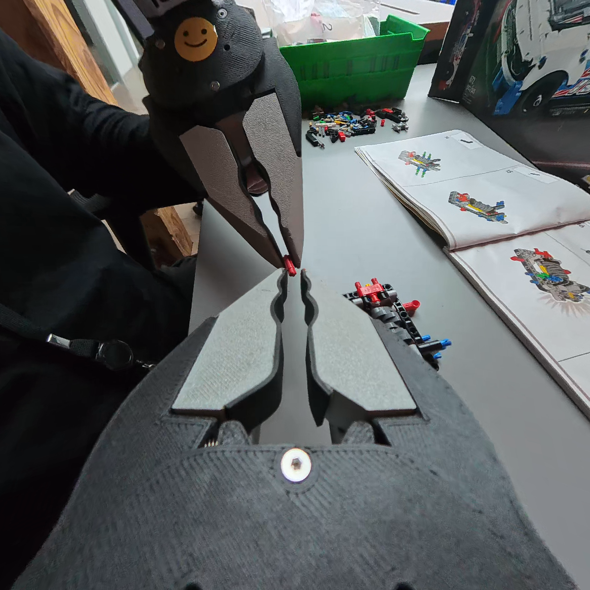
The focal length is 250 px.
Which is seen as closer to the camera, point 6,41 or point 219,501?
point 219,501

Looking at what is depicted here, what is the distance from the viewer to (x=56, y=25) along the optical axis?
59.7 cm

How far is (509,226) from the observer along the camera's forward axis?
0.916 feet

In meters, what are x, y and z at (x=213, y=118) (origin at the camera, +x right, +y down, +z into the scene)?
(-0.052, -0.113, 0.158)

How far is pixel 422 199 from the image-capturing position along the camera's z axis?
32.0cm

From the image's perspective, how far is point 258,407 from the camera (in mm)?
69

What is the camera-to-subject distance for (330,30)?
1.649 ft

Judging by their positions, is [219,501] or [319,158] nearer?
[219,501]

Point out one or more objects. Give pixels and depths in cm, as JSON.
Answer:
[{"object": "green bin", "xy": [351, 63], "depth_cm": 47.5}, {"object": "open instruction booklet", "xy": [478, 191], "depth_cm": 32.4}]

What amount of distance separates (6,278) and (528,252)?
1.528 ft

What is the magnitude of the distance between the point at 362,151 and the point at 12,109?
0.42m

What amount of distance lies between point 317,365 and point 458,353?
0.19 m

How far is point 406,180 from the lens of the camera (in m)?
0.35

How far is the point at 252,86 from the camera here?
14.9 cm

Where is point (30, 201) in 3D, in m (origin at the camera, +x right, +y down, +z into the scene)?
(-0.220, -0.078, 0.206)

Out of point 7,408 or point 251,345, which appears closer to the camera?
point 251,345

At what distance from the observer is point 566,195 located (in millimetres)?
292

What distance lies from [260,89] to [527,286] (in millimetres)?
283
